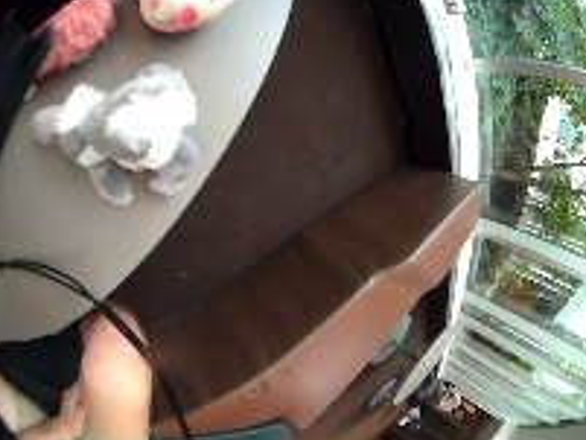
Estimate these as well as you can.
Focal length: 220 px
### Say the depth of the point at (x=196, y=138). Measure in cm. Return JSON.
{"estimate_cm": 24.9}

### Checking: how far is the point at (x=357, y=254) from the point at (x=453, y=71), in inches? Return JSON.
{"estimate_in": 35.7}

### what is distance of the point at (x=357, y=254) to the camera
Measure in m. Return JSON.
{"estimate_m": 0.705}

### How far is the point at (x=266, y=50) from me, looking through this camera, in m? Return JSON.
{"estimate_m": 0.246}

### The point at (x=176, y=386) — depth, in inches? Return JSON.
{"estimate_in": 19.9}

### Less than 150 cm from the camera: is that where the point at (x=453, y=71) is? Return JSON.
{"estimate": true}

